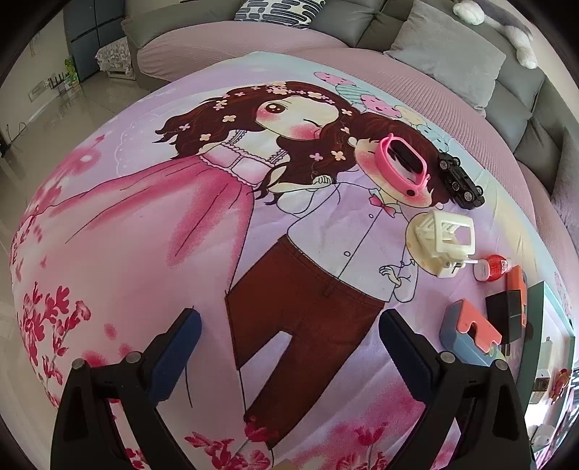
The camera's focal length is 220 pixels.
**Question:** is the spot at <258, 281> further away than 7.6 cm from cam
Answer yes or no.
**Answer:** Yes

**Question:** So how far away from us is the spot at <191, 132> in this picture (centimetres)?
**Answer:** Approximately 17.1 cm

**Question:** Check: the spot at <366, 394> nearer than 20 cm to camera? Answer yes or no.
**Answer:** Yes

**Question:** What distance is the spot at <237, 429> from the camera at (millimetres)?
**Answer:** Approximately 89 mm

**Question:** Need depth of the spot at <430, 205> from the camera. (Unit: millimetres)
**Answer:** Approximately 177 mm

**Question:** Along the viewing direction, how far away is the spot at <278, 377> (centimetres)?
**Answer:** Approximately 10.6 cm

